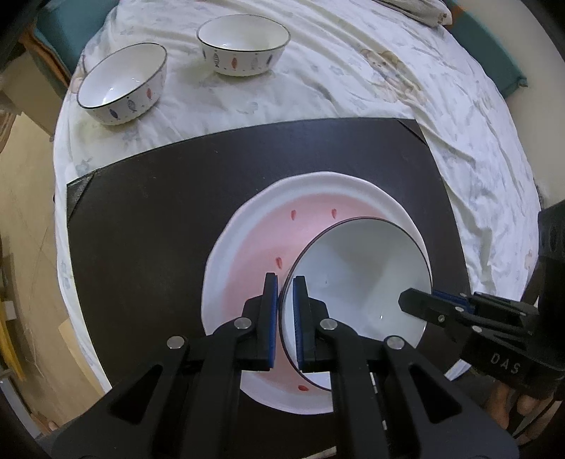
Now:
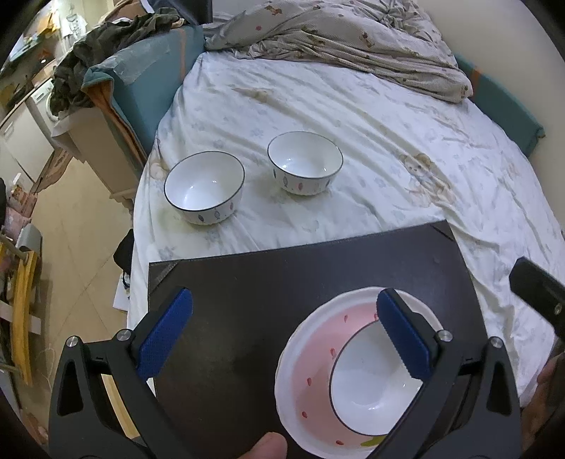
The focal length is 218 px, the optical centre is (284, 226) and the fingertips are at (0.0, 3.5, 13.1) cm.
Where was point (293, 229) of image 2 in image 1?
[226, 112]
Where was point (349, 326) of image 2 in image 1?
[300, 226]
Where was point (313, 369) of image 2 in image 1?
[255, 287]
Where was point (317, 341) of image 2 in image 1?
[257, 245]
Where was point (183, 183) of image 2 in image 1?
[101, 86]
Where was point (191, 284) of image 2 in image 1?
[107, 196]
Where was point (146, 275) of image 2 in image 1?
[64, 200]
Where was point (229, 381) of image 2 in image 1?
[152, 307]
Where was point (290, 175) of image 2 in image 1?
[221, 50]
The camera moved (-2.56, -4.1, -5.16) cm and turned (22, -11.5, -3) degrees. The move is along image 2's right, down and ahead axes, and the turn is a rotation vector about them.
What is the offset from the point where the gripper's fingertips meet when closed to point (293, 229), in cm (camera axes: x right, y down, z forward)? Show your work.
Match in image 1: (226, 112)
Lens distortion: too large to triangulate
Estimated depth ≈ 29.8 cm
Right of the camera = (x − centre x) × depth ÷ focal length = (293 − 284) × 29.8 ÷ 218 = 1.2 cm
Down from the camera = (y − centre y) × depth ÷ focal length = (229 − 226) × 29.8 ÷ 218 = 0.4 cm
Offset = (right, down, depth) − fingertips = (1.2, 0.4, 29.8) − (0.0, 3.5, 13.1) = (1.2, -3.1, 16.7) cm
Between the fingers? no
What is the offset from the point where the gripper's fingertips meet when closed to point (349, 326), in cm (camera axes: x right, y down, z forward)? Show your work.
Match in image 1: (300, 226)
Lens distortion: too large to triangulate
Estimated depth ≈ 21.1 cm
Right of the camera ≈ 7.1 cm
Down from the camera ≈ 10.7 cm
Offset = (right, down, depth) − fingertips = (7.1, 10.7, 21.1) − (0.0, 3.5, 13.1) = (7.1, 7.2, 8.0) cm
Between the fingers? no
